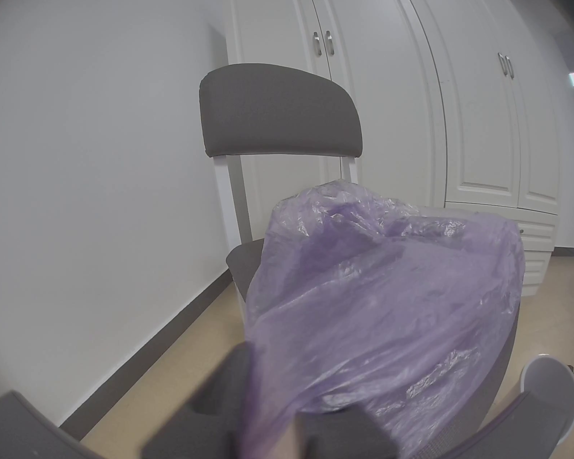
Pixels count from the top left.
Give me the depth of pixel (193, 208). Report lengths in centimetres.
76.4cm, roughly.
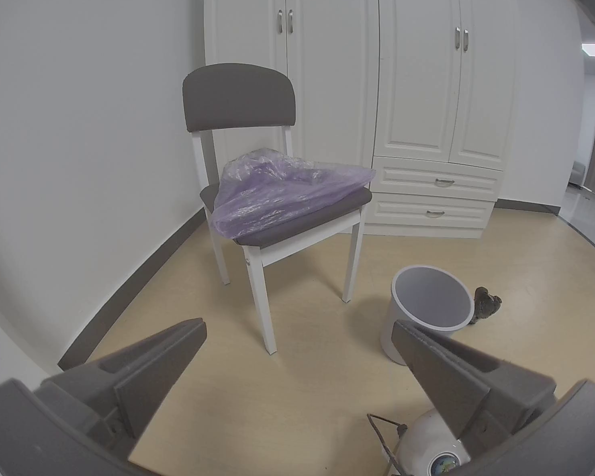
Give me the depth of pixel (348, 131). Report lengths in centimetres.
85.6cm, roughly.
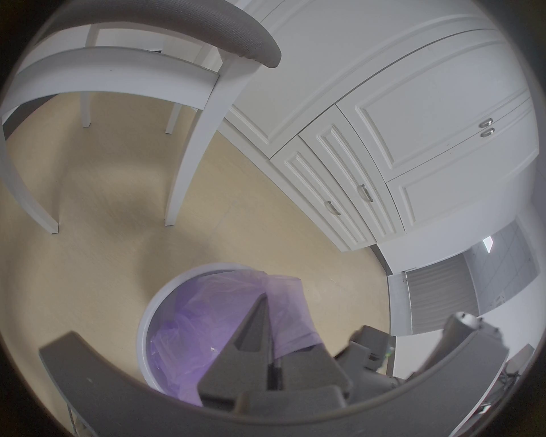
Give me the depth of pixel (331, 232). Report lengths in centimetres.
87.3cm, roughly.
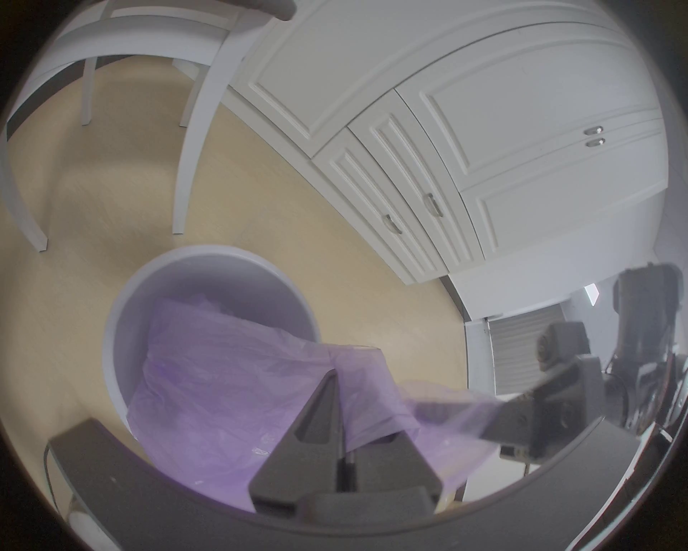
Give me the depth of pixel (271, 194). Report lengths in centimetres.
54.0cm, roughly.
